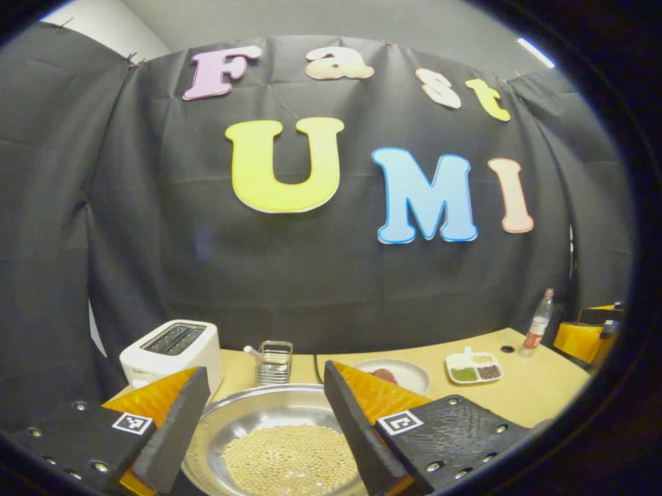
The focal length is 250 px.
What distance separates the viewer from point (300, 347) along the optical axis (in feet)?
2.261

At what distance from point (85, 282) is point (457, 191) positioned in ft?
4.109

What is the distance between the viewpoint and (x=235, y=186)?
62.6cm

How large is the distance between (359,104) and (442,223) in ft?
1.649

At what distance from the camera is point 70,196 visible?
1.344 ft

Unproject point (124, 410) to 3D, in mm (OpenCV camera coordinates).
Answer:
(-83, 86, 56)

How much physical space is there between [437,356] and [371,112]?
0.876 metres

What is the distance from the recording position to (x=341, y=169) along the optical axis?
680 mm

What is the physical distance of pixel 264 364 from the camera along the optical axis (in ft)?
1.590

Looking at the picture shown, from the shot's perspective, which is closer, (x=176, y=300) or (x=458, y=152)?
(x=176, y=300)

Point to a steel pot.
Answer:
(237, 418)

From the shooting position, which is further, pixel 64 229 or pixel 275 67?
pixel 275 67

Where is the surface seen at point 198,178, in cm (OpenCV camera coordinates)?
(-37.0, -23.3, 60.6)

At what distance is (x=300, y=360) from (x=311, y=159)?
651 mm

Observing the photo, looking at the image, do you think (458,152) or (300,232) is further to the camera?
(458,152)

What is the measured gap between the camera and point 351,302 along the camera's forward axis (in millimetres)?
702

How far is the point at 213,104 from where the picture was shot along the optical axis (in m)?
0.604

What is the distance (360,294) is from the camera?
2.308ft
